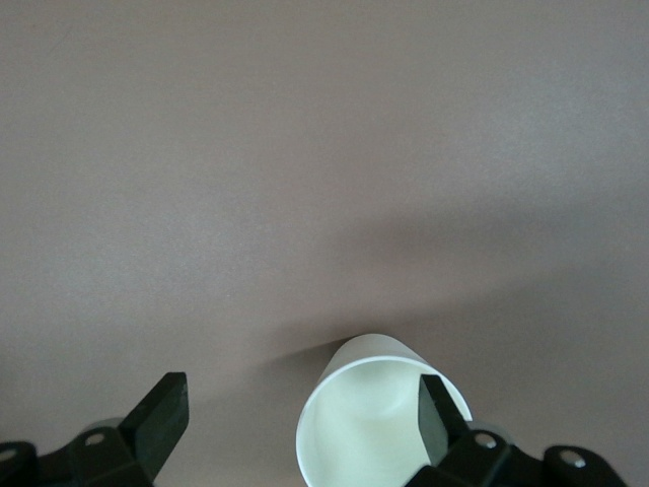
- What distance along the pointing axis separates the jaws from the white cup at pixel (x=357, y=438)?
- about 6.2 cm
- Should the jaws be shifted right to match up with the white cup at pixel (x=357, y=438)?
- yes
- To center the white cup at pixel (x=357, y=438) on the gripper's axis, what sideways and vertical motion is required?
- right 2.8 cm / down 5.6 cm
